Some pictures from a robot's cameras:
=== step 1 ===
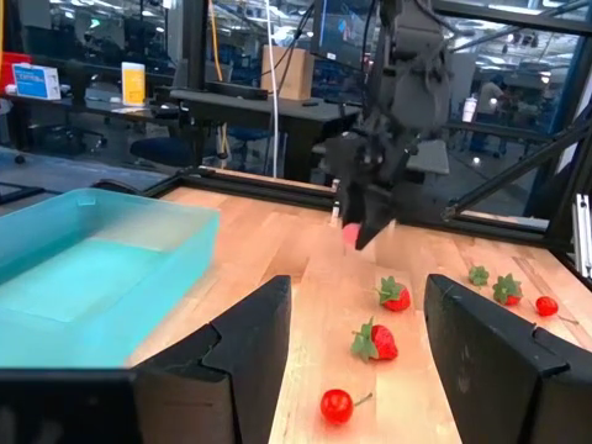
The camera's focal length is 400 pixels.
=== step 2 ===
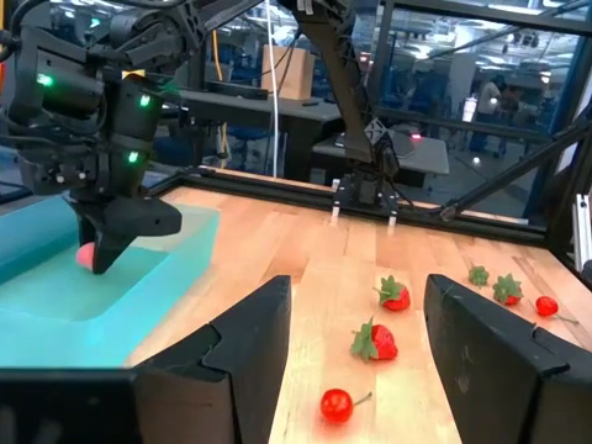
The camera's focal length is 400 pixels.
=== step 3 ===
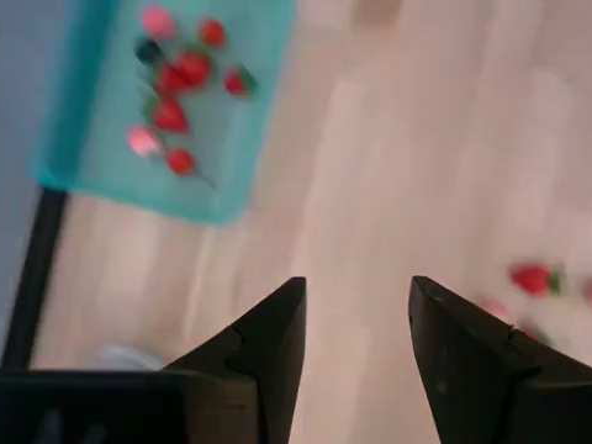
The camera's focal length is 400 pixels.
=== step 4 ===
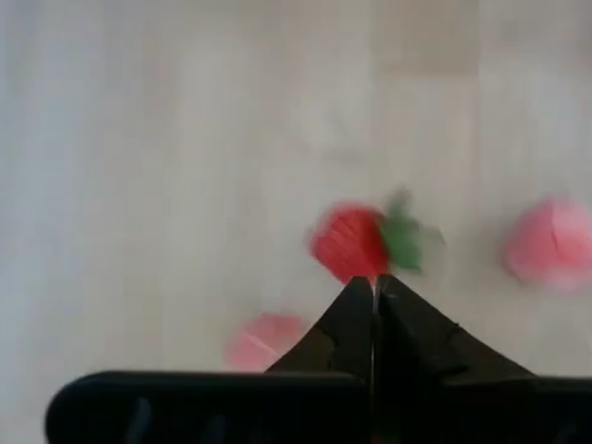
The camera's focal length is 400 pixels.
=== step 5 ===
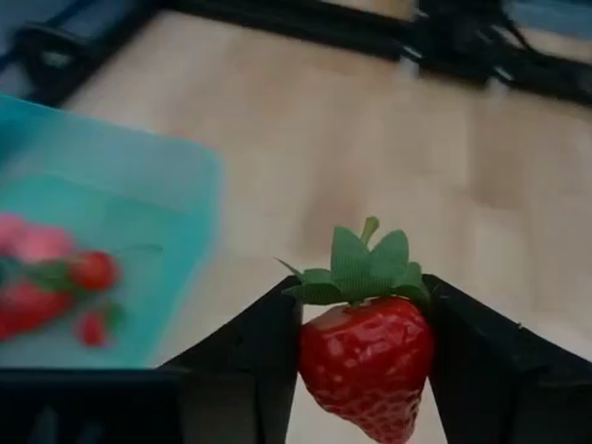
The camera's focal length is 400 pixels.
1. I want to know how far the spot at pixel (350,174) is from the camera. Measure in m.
The depth is 0.37 m.
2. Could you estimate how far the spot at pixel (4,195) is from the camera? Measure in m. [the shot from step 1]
3.07 m.
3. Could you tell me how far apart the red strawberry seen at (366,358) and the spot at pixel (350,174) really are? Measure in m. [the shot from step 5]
They're about 0.30 m apart.
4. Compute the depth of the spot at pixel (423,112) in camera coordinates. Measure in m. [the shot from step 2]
Its depth is about 3.41 m.
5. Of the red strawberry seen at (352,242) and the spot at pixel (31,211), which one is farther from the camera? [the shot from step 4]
The spot at pixel (31,211) sits farther back.
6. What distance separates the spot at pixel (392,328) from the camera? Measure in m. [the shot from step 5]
Somewhere near 0.09 m.
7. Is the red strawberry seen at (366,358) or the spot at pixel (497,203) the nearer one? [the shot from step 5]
The red strawberry seen at (366,358), it seems.
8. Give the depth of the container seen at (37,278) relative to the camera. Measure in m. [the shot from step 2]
0.44 m.
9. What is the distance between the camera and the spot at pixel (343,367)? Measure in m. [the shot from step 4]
Estimated at 0.06 m.
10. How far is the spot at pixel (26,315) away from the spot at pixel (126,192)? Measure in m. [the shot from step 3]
About 0.15 m, straight-line.
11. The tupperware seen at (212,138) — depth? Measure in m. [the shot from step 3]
That's 0.41 m.
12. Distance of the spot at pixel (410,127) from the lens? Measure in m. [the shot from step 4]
I'd estimate 0.17 m.
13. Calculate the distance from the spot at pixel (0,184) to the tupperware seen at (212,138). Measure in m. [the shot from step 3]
Around 0.23 m.
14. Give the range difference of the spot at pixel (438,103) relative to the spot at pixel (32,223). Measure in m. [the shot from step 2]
Around 2.91 m deeper.
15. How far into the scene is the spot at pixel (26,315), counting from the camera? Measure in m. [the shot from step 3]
0.40 m from the camera.
